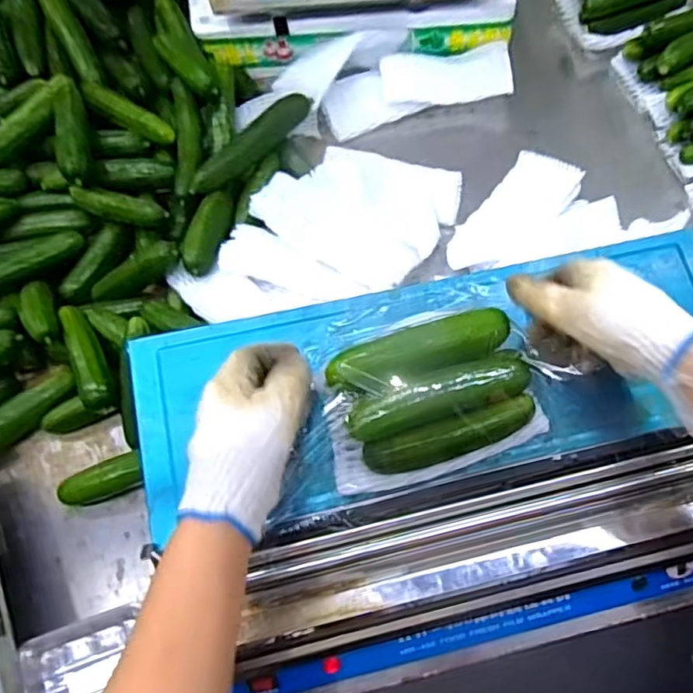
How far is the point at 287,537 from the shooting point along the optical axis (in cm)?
41.4

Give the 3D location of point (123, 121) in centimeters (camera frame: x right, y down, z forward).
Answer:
(-23.5, -23.7, 77.0)

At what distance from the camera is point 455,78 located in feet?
2.679

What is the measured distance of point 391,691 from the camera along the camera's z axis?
1.381 feet

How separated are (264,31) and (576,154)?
414 millimetres

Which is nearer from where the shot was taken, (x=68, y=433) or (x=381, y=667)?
(x=381, y=667)

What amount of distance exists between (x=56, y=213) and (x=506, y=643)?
665 mm

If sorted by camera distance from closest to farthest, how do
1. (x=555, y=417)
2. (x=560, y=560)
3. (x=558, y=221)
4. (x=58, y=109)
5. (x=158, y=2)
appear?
(x=560, y=560) → (x=555, y=417) → (x=558, y=221) → (x=58, y=109) → (x=158, y=2)

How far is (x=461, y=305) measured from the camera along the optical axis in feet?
1.632

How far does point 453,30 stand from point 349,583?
0.712 m

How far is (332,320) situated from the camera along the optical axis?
19.88 inches

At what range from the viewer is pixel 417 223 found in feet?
2.327

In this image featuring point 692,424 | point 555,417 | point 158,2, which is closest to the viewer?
point 692,424

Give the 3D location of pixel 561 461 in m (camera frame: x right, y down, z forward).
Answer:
(0.162, 0.087, 0.419)

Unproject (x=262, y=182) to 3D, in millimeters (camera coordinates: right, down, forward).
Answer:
(-86, -180, 765)

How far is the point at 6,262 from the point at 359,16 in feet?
1.611

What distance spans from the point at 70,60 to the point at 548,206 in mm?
577

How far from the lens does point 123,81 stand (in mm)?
811

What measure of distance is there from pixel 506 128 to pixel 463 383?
0.562m

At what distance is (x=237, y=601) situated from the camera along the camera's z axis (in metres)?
0.340

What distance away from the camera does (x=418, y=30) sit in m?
0.832

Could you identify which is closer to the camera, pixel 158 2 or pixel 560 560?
pixel 560 560

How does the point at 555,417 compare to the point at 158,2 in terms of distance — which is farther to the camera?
the point at 158,2
